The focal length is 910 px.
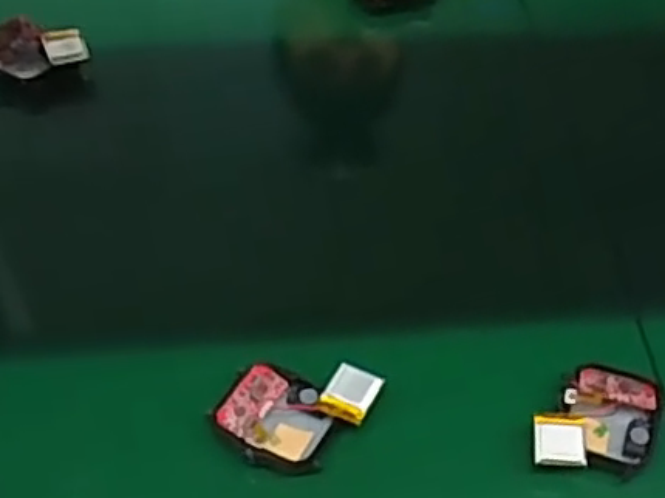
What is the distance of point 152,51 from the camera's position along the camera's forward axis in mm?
911

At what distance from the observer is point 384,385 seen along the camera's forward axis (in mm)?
345

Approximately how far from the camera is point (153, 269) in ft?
3.084

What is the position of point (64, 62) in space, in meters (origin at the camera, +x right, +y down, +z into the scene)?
(-0.134, -0.092, 0.486)

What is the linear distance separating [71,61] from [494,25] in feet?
0.770

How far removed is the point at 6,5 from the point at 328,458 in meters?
0.548

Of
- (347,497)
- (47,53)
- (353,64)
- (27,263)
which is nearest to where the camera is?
(347,497)

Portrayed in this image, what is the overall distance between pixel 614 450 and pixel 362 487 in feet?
0.322

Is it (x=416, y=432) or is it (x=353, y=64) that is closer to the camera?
(x=416, y=432)

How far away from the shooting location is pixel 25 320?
851mm

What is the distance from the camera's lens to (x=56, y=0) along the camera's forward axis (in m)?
0.816

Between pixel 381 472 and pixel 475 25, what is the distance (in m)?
0.304

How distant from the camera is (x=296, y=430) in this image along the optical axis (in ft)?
1.141

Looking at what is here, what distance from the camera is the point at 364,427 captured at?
0.340 meters

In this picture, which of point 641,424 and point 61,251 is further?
point 61,251

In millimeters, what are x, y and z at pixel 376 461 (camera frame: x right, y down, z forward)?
(16, 80, 335)

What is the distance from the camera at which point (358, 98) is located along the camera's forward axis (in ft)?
3.959

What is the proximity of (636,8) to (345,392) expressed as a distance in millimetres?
376

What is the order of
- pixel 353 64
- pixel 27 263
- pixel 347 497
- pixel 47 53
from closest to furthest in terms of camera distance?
pixel 347 497, pixel 47 53, pixel 27 263, pixel 353 64

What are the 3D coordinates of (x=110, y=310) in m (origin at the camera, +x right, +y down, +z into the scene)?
(-0.216, 0.062, 0.918)

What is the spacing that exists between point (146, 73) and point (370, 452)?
2.136 feet

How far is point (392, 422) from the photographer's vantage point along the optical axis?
13.40 inches
